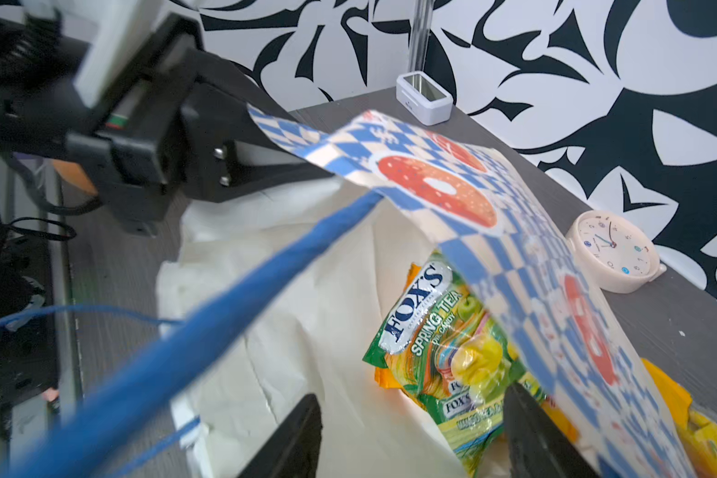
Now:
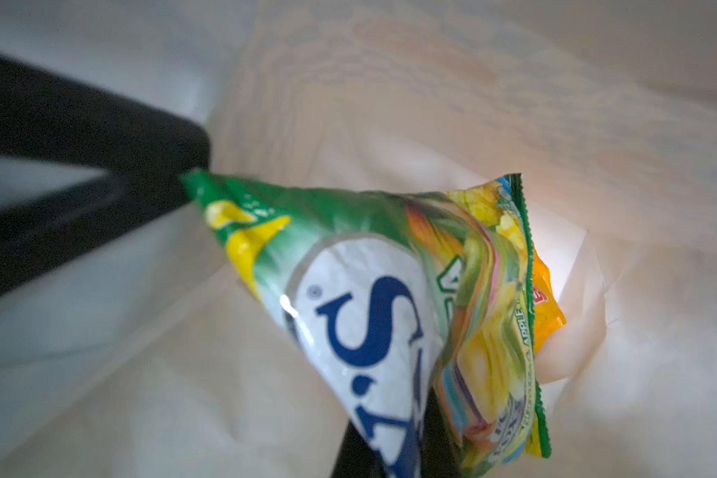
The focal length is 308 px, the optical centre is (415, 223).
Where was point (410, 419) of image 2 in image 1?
moved
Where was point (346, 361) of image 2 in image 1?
moved
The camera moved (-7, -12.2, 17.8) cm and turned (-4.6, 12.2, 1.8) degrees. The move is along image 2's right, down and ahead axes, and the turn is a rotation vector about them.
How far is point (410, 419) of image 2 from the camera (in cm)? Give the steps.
Same point in image 1: it moved, so can't triangulate
Depth by eye ~ 6.1 cm
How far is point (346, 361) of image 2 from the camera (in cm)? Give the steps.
Same point in image 1: it moved, so can't triangulate
Depth by eye ~ 5.8 cm
